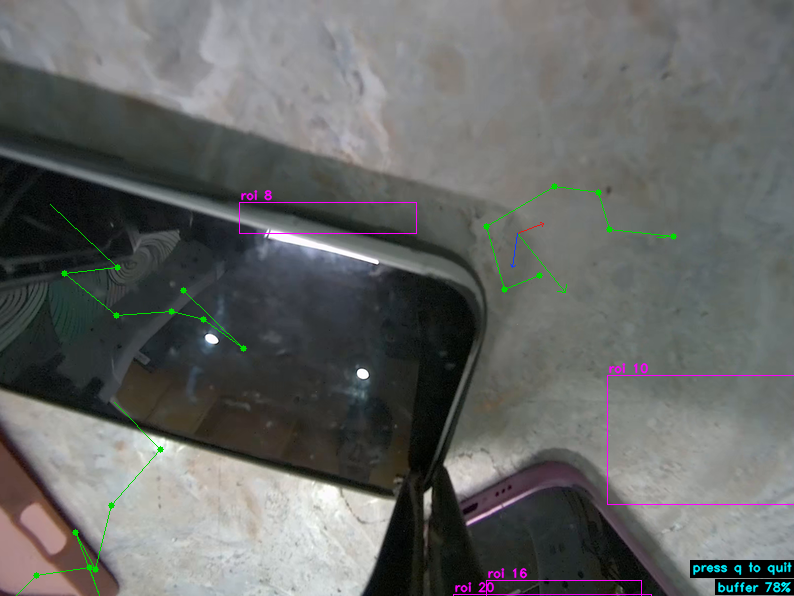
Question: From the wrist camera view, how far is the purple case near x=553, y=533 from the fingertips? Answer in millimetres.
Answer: 43

